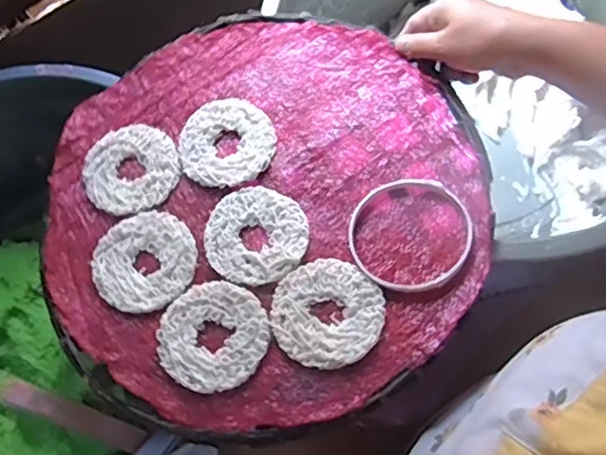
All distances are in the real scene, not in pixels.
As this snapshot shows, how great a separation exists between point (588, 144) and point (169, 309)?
45.9cm

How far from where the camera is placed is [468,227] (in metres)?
0.444

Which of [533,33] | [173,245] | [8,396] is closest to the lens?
[533,33]

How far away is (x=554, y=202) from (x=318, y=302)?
12.73 inches

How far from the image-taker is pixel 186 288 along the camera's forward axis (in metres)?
0.462

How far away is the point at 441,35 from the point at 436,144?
0.084 meters

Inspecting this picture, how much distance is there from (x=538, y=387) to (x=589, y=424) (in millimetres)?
40

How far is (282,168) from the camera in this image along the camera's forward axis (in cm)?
49.0

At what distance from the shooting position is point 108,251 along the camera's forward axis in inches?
18.73

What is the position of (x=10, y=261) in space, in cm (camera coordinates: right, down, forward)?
(-31.3, 3.6, 63.9)

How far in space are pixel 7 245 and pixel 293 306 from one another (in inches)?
15.27

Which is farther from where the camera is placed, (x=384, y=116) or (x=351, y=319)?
(x=384, y=116)

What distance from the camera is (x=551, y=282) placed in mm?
590

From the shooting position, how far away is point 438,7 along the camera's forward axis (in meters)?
0.476

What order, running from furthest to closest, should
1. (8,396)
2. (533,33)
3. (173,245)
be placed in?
(8,396)
(173,245)
(533,33)

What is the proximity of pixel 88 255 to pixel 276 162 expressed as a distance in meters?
0.169

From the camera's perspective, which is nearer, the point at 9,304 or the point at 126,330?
the point at 126,330

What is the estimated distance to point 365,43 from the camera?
0.514 m

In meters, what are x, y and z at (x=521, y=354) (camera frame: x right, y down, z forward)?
(0.130, 0.075, 0.359)

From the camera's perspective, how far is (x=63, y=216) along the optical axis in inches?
19.34

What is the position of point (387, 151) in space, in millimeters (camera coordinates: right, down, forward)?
(68, -61, 482)

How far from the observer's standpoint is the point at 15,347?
60.2 centimetres

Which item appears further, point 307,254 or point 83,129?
point 83,129
